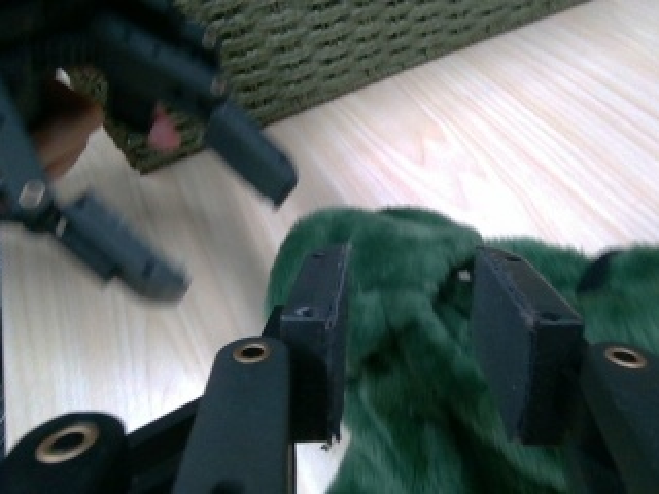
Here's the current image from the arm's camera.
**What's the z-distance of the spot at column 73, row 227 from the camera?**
Approx. 0.134 meters.

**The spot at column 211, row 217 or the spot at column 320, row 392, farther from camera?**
The spot at column 211, row 217.

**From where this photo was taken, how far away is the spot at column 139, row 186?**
Approx. 0.286 meters.

